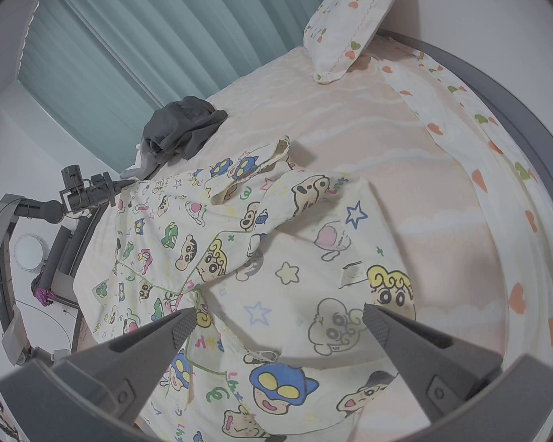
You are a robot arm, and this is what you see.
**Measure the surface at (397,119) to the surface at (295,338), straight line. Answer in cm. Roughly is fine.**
28 cm.

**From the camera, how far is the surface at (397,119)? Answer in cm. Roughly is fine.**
19 cm.

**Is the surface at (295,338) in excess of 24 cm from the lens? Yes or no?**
No.

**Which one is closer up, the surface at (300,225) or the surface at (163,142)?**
The surface at (300,225).

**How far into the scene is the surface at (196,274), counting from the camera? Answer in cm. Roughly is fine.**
19 cm.

